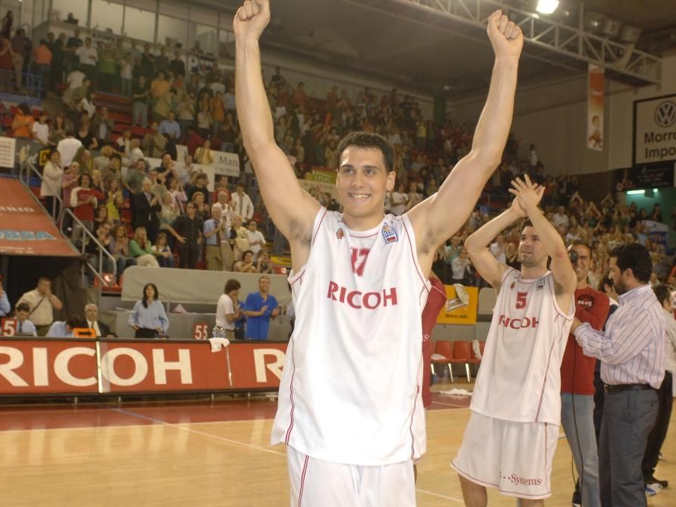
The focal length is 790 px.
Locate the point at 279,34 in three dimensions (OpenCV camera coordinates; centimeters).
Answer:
(-208, -783, 2814)

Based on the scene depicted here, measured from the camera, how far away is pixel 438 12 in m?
20.2

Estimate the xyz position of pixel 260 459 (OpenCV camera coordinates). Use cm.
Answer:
(-79, 211, 805)

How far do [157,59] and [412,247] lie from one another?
66.9 ft

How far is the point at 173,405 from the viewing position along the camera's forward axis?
11.7m

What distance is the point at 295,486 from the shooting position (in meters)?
2.97

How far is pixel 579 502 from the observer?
262 inches

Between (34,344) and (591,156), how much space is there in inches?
991

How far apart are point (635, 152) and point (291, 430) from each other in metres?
29.5

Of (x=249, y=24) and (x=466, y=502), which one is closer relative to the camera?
(x=249, y=24)

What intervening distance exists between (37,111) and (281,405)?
17.9 m

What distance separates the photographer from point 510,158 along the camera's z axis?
30069 millimetres

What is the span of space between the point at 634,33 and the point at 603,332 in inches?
941

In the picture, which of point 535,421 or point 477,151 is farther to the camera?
point 535,421

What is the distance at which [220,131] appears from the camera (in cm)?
2148

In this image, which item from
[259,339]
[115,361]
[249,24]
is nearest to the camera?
[249,24]

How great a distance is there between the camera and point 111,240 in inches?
590

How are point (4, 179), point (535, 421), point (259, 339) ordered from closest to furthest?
point (535, 421) → point (259, 339) → point (4, 179)

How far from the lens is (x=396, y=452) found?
2.94 metres

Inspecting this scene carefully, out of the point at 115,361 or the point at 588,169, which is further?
the point at 588,169

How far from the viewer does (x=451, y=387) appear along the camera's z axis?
15.9m

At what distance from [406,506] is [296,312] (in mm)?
834

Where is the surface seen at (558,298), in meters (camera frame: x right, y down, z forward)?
(1.49, 0.31, 5.34)
